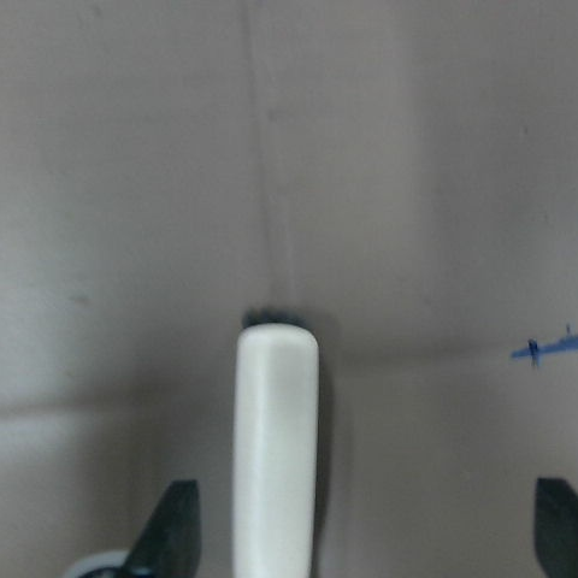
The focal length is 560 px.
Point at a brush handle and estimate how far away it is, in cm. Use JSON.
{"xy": [275, 402], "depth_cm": 26.5}
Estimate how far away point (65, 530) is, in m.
0.307
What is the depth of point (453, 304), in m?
0.335
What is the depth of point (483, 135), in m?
0.331
